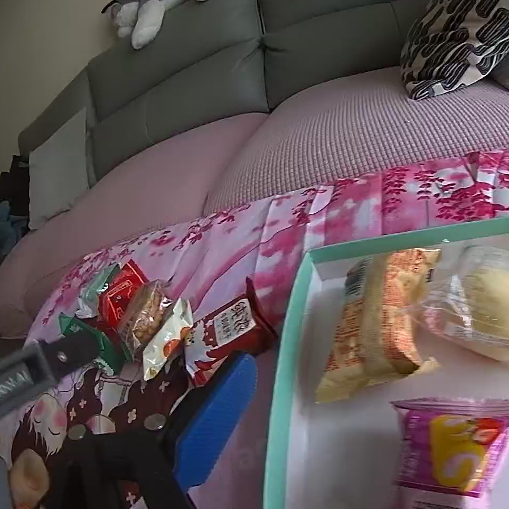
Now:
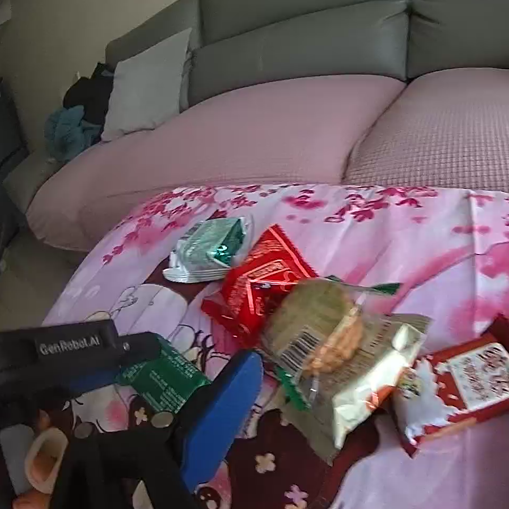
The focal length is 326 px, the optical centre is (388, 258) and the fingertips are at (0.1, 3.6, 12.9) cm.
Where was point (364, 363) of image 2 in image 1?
[159, 328]
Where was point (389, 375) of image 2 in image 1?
[175, 332]
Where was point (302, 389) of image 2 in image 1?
[131, 351]
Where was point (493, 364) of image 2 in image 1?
[238, 313]
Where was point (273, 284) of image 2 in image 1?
[123, 296]
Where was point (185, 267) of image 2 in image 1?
[88, 306]
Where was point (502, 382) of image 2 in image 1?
[241, 323]
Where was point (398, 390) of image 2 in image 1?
[184, 342]
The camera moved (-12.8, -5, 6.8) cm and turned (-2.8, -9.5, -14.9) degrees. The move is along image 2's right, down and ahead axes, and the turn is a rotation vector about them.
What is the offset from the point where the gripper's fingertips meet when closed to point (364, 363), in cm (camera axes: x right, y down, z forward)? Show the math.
Same point in image 1: (159, 328)
Lens distortion: too large to triangulate
Depth ≈ 14.8 cm
Right of the camera ≈ -1.2 cm
Down from the camera ≈ 5.0 cm
From the fingertips = (right, down, depth) − fingertips = (-1.2, 5.0, 14.8) − (0.1, 3.6, 12.9) = (-1.3, 1.4, 1.9) cm
Is that point where the fingertips would close? maybe
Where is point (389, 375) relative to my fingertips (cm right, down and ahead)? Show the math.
Same point in image 1: (175, 332)
Lens distortion: too large to triangulate
Depth ≈ 14.9 cm
Right of the camera ≈ 0.1 cm
Down from the camera ≈ 5.6 cm
From the fingertips = (right, down, depth) − fingertips = (0.1, 5.6, 14.9) − (0.1, 3.6, 12.9) = (0.0, 2.0, 2.0) cm
Is that point where the fingertips would close? no
